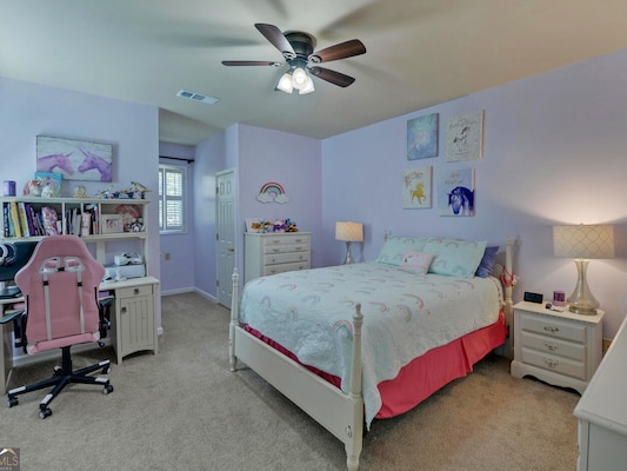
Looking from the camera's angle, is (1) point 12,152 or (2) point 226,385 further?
(1) point 12,152

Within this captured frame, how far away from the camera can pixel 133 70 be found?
286 cm

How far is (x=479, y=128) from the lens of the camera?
129 inches

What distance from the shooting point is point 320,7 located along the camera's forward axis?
199 centimetres

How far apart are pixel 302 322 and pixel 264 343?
1.89 feet

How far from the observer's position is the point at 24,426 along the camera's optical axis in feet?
7.03

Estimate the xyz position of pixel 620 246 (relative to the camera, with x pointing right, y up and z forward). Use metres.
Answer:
(2.51, -0.09, 2.45)

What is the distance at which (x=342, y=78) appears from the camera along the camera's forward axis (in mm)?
2408

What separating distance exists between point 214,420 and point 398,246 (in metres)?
2.53

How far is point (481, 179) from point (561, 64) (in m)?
1.16

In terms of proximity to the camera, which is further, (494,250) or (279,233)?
(279,233)

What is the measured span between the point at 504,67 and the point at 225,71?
2.48 meters

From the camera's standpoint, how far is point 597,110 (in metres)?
2.53

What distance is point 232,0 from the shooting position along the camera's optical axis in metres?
1.94

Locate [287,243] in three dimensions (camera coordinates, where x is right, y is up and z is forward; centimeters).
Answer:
(-36, -11, 453)

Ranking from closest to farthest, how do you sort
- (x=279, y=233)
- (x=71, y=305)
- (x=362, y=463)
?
(x=362, y=463), (x=71, y=305), (x=279, y=233)

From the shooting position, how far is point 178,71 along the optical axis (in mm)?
2877

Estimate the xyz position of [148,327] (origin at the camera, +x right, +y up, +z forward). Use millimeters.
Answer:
(-1633, -922, 3216)

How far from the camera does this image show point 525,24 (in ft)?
6.78

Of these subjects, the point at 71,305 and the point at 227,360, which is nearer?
the point at 71,305

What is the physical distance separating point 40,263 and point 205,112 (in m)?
2.48

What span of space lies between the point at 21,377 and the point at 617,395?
402cm

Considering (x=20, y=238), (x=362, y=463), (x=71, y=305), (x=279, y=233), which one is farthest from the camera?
(x=279, y=233)
